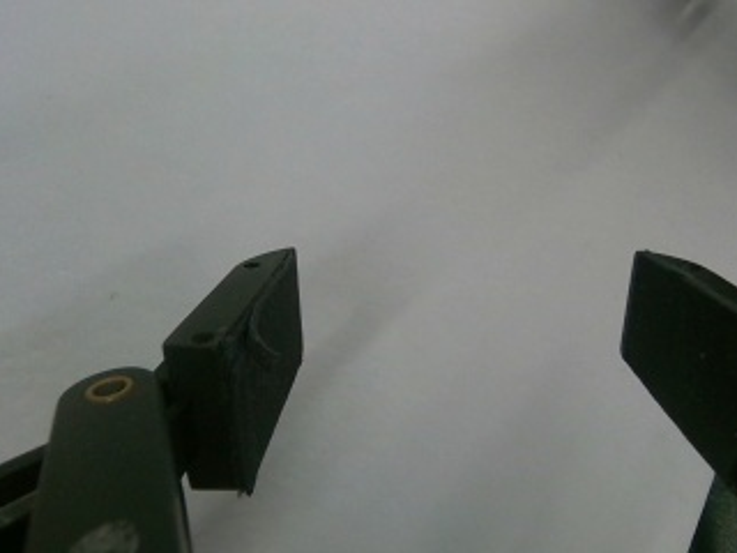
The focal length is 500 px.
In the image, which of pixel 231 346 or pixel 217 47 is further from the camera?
pixel 217 47

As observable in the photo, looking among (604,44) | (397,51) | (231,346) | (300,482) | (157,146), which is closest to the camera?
(231,346)

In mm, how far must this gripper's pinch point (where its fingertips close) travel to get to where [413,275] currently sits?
65

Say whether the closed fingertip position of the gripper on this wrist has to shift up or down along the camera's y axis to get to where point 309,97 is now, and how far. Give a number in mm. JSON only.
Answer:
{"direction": "up", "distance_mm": 69}

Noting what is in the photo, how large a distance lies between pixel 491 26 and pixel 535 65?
0.029 metres

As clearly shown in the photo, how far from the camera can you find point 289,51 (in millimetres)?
196

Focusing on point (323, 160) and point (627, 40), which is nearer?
point (323, 160)

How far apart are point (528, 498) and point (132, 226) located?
148 millimetres

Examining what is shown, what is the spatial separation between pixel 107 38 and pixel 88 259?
0.266 ft

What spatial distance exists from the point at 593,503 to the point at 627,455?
24 mm

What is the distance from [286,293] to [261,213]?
0.079 metres

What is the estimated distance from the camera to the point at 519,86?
0.232 metres

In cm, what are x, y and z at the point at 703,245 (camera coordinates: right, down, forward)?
(16.4, -1.5, 23.0)

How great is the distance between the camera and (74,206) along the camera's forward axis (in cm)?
14.9

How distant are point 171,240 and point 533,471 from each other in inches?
5.31

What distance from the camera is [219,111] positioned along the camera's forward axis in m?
0.176

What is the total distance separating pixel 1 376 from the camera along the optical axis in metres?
0.129

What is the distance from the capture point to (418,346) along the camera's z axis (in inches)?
6.50

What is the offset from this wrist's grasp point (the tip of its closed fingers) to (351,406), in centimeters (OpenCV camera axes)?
(-2.5, 3.7, 4.1)

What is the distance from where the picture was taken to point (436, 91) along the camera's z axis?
21.3 cm

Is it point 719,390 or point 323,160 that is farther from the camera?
point 323,160

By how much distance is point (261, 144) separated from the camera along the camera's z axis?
0.579 ft

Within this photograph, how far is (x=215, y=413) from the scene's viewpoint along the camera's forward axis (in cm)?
6.9

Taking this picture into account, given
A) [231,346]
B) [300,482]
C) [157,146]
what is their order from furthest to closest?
[157,146] > [300,482] > [231,346]

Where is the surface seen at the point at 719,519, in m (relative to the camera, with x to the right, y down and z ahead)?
(0.134, 0.093, 0.179)

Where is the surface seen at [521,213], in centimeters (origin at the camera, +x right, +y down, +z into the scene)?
(6.3, -2.6, 20.2)

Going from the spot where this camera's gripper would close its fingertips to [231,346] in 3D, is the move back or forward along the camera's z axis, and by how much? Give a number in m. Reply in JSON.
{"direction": "back", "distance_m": 0.042}
